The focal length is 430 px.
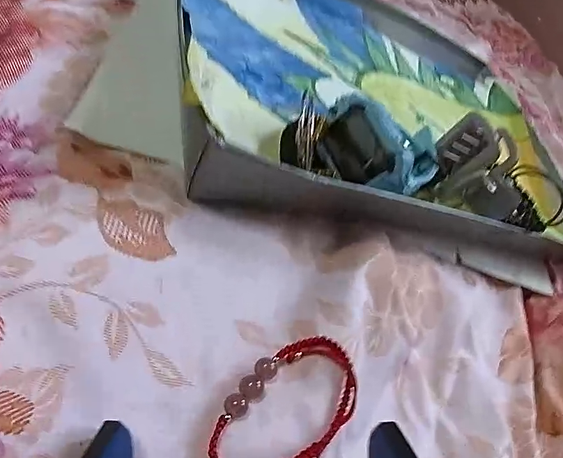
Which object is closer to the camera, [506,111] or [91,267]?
[91,267]

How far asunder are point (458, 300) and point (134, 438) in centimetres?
18.0

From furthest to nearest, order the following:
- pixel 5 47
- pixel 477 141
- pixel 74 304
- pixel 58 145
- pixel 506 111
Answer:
1. pixel 506 111
2. pixel 477 141
3. pixel 5 47
4. pixel 58 145
5. pixel 74 304

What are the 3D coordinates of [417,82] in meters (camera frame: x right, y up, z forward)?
(0.124, 0.138, 0.365)

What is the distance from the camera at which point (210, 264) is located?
0.161 metres

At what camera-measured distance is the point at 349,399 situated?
0.141 m

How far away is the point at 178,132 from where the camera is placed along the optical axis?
0.196m

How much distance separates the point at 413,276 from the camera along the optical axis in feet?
0.674

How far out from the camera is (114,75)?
0.208 meters

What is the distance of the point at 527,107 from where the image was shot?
0.635m

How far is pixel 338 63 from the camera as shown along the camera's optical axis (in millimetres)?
309

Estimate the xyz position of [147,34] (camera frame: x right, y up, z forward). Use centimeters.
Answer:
(-7.7, 12.2, 23.5)

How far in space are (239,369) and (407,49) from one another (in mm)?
373

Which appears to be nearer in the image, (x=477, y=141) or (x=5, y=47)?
(x=5, y=47)

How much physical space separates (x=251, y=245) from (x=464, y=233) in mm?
135

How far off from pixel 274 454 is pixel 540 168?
15.19 inches

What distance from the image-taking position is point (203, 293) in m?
0.151

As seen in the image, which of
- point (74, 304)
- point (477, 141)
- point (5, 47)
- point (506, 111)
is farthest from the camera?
point (506, 111)

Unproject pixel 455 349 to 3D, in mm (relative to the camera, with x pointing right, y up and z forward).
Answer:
(91, -58, 203)

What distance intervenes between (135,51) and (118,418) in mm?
200

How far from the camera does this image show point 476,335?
8.68 inches

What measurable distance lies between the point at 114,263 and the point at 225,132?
6.9cm
